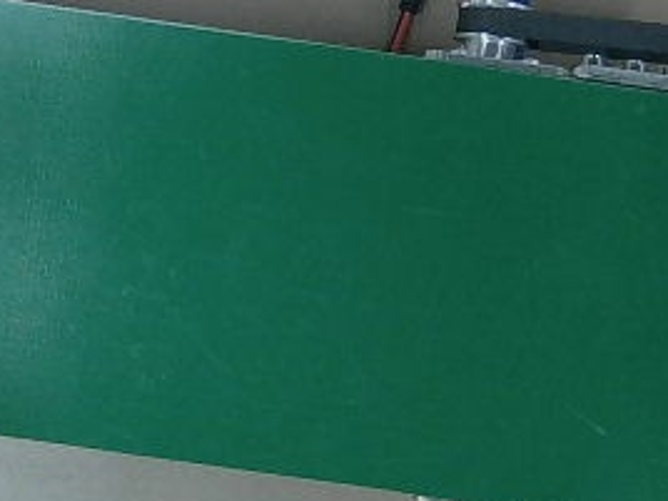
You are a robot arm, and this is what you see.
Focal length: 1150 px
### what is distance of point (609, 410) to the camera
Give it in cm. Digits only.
40

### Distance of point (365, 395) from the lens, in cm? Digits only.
40

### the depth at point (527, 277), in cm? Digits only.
40

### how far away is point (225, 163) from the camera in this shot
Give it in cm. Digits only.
40

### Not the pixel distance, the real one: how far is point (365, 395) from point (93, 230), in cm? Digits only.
11

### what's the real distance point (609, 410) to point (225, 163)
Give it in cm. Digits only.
16

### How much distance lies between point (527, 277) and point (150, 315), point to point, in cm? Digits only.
13

